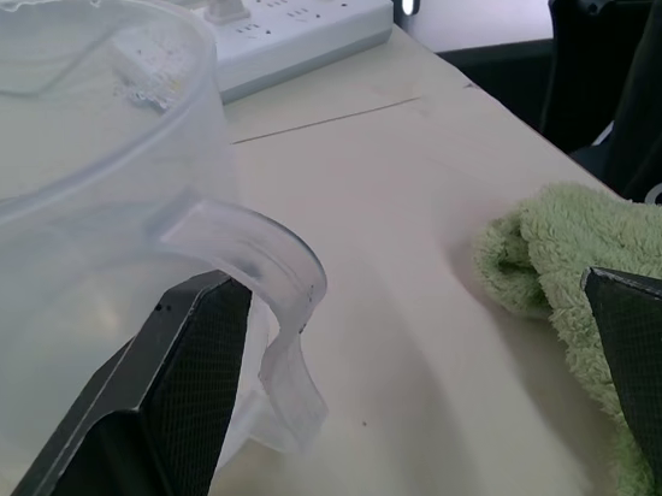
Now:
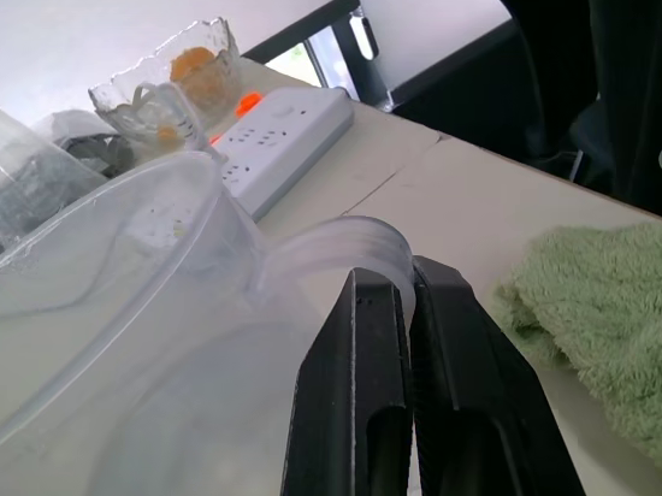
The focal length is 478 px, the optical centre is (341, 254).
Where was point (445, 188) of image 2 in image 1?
[461, 129]
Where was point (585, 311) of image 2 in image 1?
[583, 257]
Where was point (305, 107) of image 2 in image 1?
[347, 1]
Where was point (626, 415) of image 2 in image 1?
[592, 357]
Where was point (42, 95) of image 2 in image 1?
out of view
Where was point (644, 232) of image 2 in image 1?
[658, 213]
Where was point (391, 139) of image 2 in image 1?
[421, 69]
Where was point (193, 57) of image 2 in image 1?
out of view
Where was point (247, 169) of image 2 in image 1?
[268, 32]
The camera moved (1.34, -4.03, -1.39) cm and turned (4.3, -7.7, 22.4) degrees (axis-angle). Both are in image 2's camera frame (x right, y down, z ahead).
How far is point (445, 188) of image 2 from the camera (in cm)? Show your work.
Match in image 1: (461, 129)
Lens distortion: small
With the camera's turn undone = (461, 129) rotated by (-4.3, 7.7, -22.4) degrees = (475, 113)
Disparity in y = 113 − 188 = -75 px
Pixels from centre = 113 − 254 = -141 px
Depth = (focal length × move down − pixels from centre × move ahead) ÷ disparity = (478 × (-4.03) − (-141) × (-1.39)) ÷ (-75) = (-1926.34 − 195.99) ÷ (-75) = -2122.33 ÷ (-75) = 28.3 cm
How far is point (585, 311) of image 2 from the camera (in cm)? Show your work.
Match in image 1: (583, 257)
Lens distortion: small
With the camera's turn undone = (583, 257) rotated by (-4.3, 7.7, -22.4) degrees = (655, 181)
Disparity in y = 181 − 311 = -130 px
Pixels from centre = 181 − 254 = -73 px
Depth = (focal length × move down − pixels from centre × move ahead) ÷ disparity = (478 × (-4.03) − (-73) × (-1.39)) ÷ (-130) = (-1926.34 − 101.47) ÷ (-130) = -2027.81 ÷ (-130) = 15.6 cm
